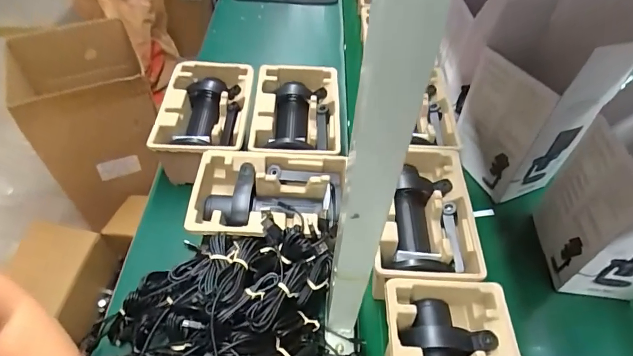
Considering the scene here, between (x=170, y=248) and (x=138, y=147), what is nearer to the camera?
(x=170, y=248)

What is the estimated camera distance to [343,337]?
564 millimetres

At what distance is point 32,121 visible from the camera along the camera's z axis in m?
1.276

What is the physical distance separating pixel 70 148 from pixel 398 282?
120.5 centimetres

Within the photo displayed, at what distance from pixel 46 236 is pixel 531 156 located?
1300 mm

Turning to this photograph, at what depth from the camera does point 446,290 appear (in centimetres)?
52.6

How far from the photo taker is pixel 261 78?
0.767 m

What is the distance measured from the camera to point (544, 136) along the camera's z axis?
0.622m

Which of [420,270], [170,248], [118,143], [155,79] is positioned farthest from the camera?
[155,79]

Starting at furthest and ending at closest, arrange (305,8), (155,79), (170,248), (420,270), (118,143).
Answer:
(155,79) > (118,143) > (305,8) > (170,248) > (420,270)

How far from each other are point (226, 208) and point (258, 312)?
189mm

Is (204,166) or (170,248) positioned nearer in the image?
(204,166)

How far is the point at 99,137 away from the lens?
1.298 meters

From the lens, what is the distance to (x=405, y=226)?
617mm

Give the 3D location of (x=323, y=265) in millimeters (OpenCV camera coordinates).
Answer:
(9, 110, 519)

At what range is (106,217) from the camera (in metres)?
1.365

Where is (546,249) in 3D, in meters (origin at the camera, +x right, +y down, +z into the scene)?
(0.366, 0.114, 0.658)

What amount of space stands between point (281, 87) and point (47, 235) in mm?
939

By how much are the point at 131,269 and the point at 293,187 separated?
358 millimetres

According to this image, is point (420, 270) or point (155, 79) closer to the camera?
point (420, 270)

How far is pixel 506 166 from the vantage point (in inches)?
27.10

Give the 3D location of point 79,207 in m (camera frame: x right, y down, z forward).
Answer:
(-0.776, 0.097, 1.355)

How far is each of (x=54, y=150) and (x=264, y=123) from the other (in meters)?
0.974
